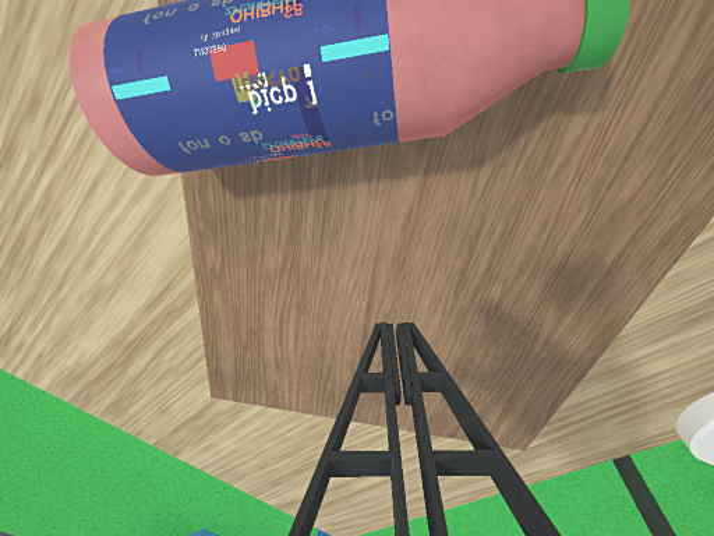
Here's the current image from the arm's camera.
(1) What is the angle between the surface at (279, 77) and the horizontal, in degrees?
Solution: 3 deg
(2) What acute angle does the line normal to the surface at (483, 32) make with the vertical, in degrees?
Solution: 27 deg
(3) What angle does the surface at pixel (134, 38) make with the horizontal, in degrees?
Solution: 43 deg
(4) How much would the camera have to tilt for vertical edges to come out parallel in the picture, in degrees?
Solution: 57 deg
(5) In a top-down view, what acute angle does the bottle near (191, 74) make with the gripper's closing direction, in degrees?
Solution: 8 deg
